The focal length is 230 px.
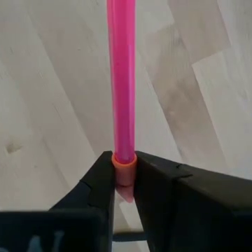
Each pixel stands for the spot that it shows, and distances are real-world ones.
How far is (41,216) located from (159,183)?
0.156 ft

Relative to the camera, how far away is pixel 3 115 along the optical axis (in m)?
0.249

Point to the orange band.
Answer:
(125, 161)

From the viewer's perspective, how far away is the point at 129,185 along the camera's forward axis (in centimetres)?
9.4

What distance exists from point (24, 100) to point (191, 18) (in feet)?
0.679

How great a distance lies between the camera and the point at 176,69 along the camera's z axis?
26.2 centimetres

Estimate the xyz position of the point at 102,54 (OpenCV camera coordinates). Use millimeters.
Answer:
(-27, -80, 249)

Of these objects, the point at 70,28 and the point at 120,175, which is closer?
the point at 120,175

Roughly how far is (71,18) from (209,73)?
6.52 inches

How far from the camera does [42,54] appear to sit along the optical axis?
24.1 centimetres

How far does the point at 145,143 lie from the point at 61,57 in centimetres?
14.0

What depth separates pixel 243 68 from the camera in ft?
0.889

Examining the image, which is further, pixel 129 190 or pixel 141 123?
pixel 141 123

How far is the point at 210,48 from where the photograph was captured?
0.262 metres

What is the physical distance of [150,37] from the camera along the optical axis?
0.825ft

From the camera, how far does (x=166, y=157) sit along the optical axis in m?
0.282

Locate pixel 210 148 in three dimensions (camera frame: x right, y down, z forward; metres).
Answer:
(0.101, 0.027, 0.286)

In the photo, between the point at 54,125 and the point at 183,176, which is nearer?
the point at 183,176
